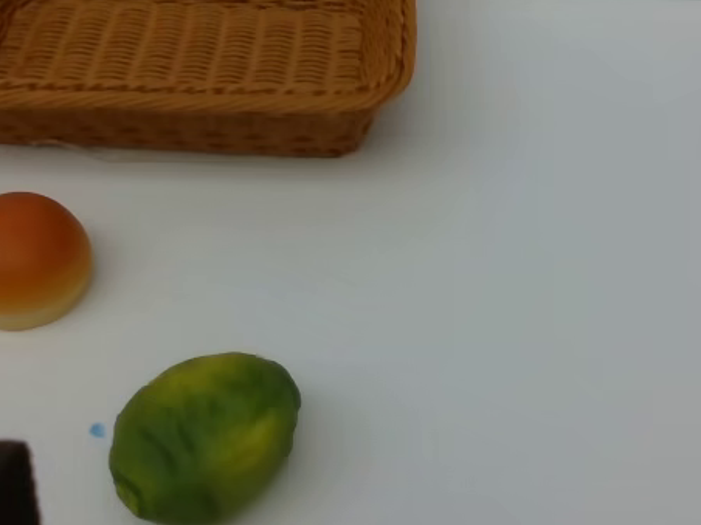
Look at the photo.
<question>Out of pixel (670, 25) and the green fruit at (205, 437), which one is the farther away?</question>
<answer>Pixel (670, 25) is further away.</answer>
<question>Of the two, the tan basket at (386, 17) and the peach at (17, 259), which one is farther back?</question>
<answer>The more distant is the tan basket.</answer>
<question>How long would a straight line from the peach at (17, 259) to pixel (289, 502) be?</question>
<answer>Around 174 mm, point to point.</answer>
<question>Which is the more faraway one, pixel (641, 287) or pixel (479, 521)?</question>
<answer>Pixel (641, 287) sits farther back.</answer>
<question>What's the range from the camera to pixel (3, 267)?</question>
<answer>Roughly 448 mm from the viewpoint.</answer>
